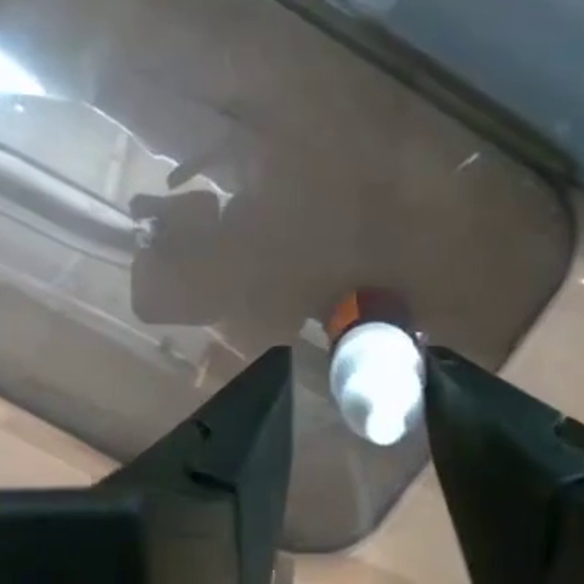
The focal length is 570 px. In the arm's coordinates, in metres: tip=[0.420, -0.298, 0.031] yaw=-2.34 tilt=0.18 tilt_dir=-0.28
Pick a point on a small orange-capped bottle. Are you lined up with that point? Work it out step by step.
Small orange-capped bottle: at (375, 375)
Spot straight below the gripper: (364, 369)
Offset right in the image: about 0.002 m
Offset up in the image: about 0.002 m
Image right, in the arm's axes = (cos(yaw), sin(yaw)) = (cos(-2.34), sin(-2.34)) = (-0.696, -0.718)
Image up, in the arm's axes = (-sin(yaw), cos(yaw)) = (0.718, -0.696)
Move = offset right * image right + offset up * image up = 0.002 * (-0.696, -0.718) + 0.002 * (0.718, -0.696) = (0.000, -0.003) m
Target = tip + move = (0.420, -0.298) + (0.000, -0.003) = (0.420, -0.301) m
Length of the move = sqrt(0.000^2 + (-0.003)^2) = 0.003 m
Lined up (within 0.02 m)? 0.003 < 0.02, so yes
